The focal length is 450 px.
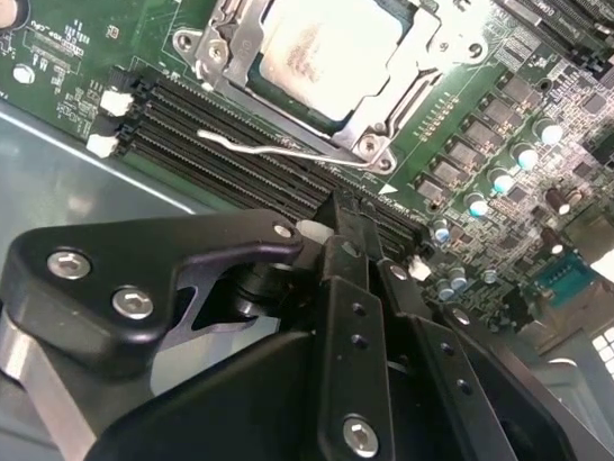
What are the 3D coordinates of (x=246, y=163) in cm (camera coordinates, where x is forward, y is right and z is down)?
(19.6, -2.6, -2.9)

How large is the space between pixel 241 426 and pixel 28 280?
38 millimetres

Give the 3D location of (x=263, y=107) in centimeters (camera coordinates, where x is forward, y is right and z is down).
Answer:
(18.3, -1.7, -5.0)

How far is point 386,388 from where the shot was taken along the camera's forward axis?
7.3cm

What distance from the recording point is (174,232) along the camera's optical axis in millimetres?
91

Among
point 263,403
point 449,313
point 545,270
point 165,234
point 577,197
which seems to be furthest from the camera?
point 545,270

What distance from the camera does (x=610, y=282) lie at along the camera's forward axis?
0.652 ft

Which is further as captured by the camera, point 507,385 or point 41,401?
point 507,385

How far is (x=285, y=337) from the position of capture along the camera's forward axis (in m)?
0.085

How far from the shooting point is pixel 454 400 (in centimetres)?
7.6

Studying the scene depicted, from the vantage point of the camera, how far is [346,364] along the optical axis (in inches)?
2.93

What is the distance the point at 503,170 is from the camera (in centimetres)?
18.8

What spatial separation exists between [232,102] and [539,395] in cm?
14.9

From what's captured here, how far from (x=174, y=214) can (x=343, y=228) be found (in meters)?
0.099

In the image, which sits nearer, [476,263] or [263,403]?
[263,403]

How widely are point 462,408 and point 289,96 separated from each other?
0.440 ft

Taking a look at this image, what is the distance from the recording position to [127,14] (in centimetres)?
16.8

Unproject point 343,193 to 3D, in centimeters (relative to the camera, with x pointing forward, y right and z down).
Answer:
(15.7, 1.3, -1.3)

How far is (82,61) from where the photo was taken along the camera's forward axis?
17.9cm

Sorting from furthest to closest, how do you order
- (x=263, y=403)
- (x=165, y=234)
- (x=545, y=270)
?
(x=545, y=270)
(x=165, y=234)
(x=263, y=403)

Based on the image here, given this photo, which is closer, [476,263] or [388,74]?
[388,74]

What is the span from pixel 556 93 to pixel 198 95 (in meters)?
0.142

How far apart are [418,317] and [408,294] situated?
0.016 m
